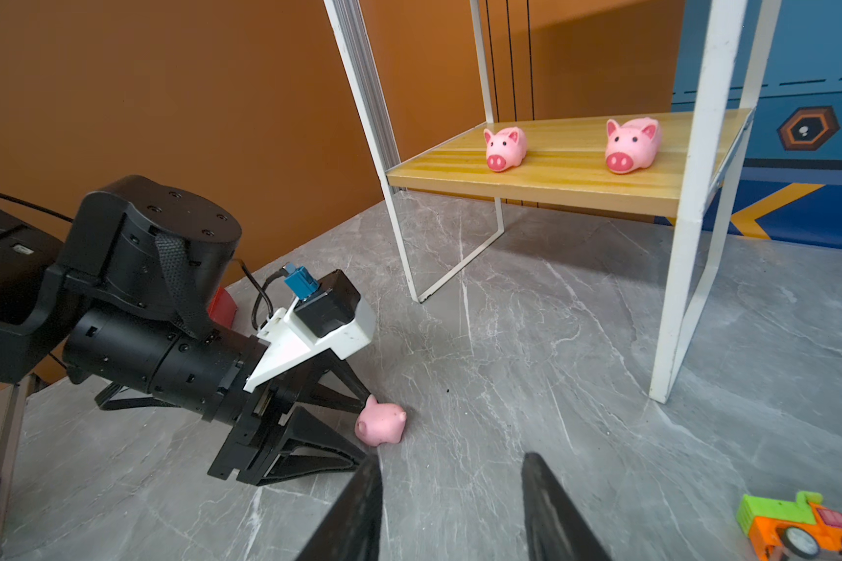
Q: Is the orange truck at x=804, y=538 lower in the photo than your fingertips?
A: Yes
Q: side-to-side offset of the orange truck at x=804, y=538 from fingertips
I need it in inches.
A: Right 7.0 inches
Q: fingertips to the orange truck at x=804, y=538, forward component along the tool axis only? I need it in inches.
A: 1.2 inches
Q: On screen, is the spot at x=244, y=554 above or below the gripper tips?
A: Below
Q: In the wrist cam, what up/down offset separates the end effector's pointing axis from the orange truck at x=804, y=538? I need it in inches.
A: Down 3.8 inches
